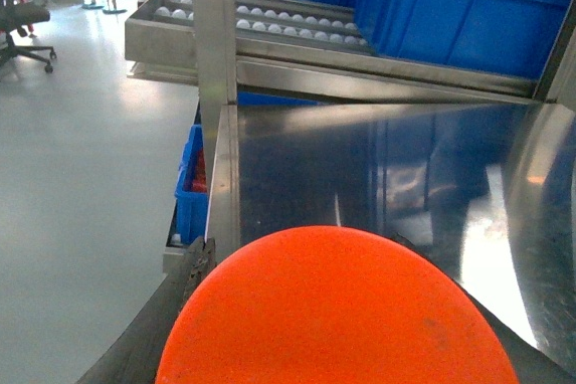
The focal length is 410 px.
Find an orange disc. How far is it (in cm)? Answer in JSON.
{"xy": [335, 317], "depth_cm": 6.5}
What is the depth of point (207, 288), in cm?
6.9
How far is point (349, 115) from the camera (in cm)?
68.9
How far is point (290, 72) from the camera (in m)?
0.704
